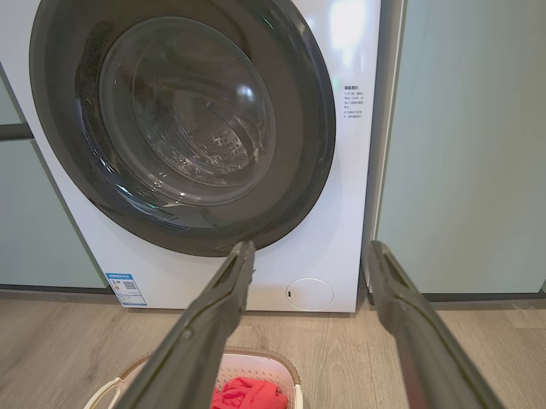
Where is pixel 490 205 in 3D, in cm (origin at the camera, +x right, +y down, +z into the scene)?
(42.4, 0.2, 49.8)

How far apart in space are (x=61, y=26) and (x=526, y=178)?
79.9 cm

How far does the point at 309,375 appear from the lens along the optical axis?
0.580m

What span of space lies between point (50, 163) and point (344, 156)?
552mm

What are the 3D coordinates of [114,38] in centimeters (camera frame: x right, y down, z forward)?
(-23.2, -24.4, 42.8)

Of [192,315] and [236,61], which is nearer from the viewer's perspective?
[192,315]

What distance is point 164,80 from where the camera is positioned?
473 millimetres

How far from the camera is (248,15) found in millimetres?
365

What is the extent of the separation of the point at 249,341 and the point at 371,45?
0.651 m

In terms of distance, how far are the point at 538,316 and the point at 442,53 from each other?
0.693 meters

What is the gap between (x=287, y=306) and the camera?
0.686m

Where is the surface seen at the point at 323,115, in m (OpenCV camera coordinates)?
(0.074, -0.132, 0.409)

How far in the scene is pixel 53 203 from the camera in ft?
2.084

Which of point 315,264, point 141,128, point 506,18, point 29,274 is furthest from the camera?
point 29,274

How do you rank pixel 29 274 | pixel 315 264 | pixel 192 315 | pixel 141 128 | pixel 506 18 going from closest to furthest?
pixel 192 315 < pixel 506 18 < pixel 141 128 < pixel 315 264 < pixel 29 274

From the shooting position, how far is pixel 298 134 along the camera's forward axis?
437 millimetres

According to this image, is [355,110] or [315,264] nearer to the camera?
[355,110]

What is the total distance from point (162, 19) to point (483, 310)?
90.9 centimetres

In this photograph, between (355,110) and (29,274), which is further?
(29,274)

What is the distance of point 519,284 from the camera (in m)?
0.584

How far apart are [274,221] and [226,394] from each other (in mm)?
308

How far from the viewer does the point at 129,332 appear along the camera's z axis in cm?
73.7

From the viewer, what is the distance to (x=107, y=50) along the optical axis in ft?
1.447
